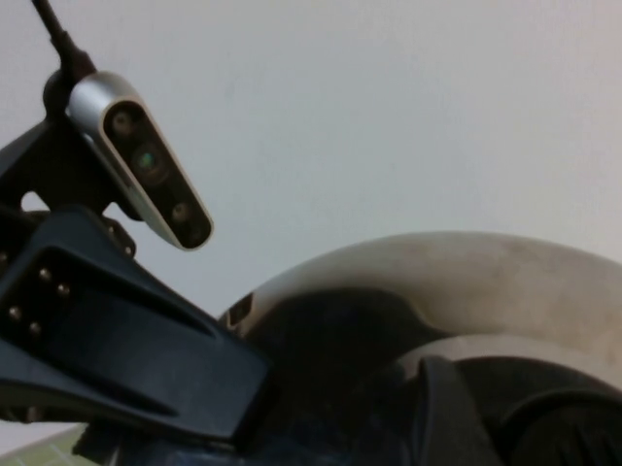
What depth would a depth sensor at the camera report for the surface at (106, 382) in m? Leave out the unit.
0.136
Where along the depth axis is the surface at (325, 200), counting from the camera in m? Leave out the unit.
0.529
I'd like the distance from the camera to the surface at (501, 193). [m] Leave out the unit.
0.426
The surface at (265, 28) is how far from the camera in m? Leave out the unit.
0.498
